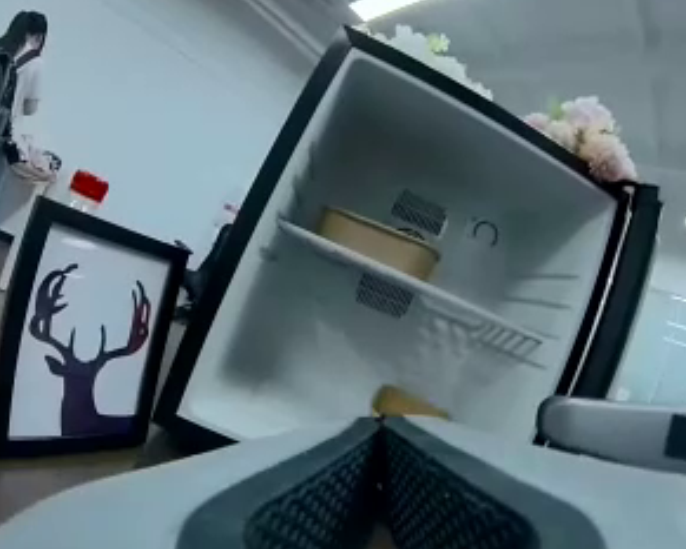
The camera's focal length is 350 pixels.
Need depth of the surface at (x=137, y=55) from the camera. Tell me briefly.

Somewhere near 2.48 metres.

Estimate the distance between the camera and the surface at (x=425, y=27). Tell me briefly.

Looks like 3.11 metres.

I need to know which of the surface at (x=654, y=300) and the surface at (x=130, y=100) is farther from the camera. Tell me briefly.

The surface at (x=654, y=300), by depth.

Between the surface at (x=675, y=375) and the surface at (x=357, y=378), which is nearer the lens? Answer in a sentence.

It looks like the surface at (x=357, y=378) is nearer.

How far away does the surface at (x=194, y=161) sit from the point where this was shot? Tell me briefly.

3.02 metres or so.

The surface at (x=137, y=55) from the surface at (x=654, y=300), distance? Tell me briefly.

Estimated: 5.85 metres.

